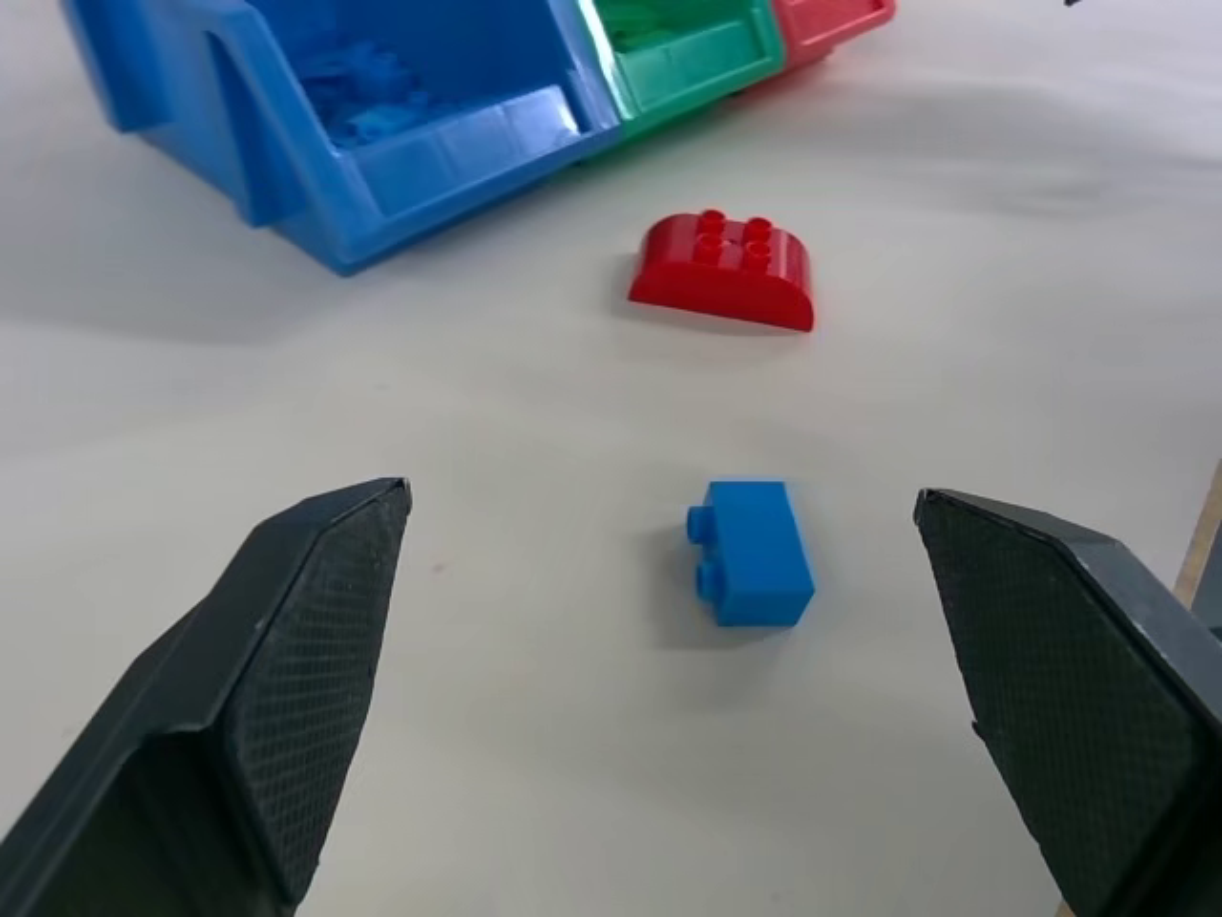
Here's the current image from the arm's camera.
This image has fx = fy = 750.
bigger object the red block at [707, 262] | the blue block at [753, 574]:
the red block
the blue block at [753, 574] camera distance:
16.5 cm
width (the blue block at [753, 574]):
2.4 cm
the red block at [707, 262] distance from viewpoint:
24.3 cm
